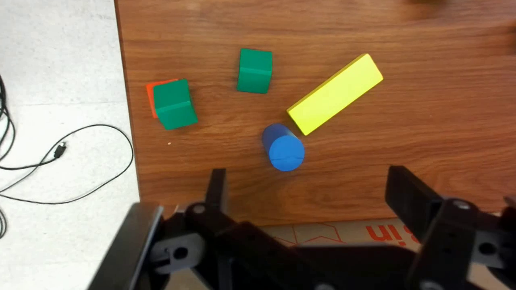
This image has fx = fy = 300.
> In a left-to-right scan of the image, is the red cube @ x=150, y=92 met after or before the midpoint?
[1] before [2] after
[1]
> If you trim the photo inward from its right edge, which gets cut off first, the green wedge or the long yellow block @ x=338, y=94?
[1] the long yellow block [2] the green wedge
[1]
> If a robot wrongly reported which side of the green wedge the red cube @ x=150, y=92 is on, what did it report, right or left?
[1] left [2] right
[2]
> Scanning the photo bottom row first and moving up, which gets encountered earlier, the long yellow block @ x=338, y=94 or the blue block @ x=287, y=154?
[1] the blue block [2] the long yellow block
[1]
